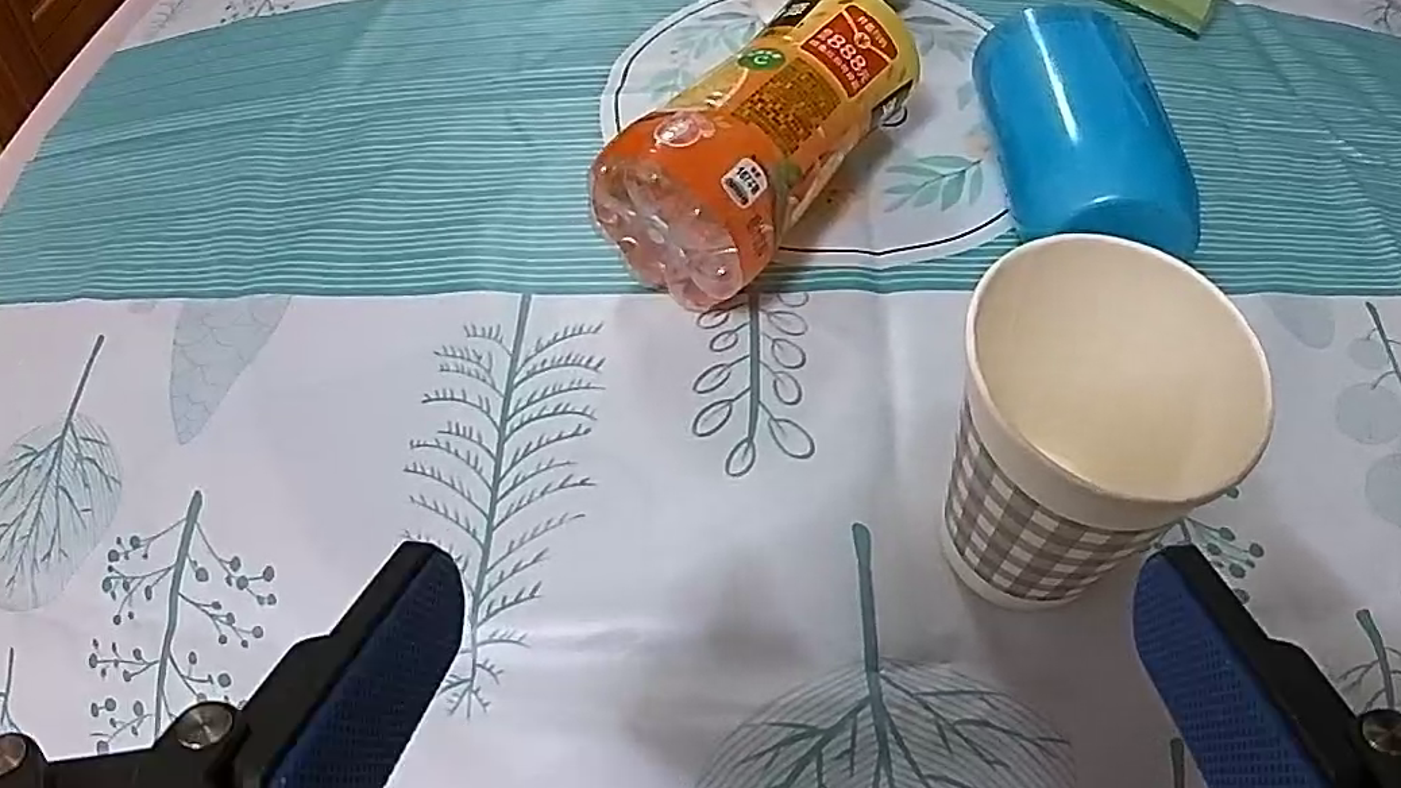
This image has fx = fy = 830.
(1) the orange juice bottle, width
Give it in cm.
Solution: 5.3 cm or so.
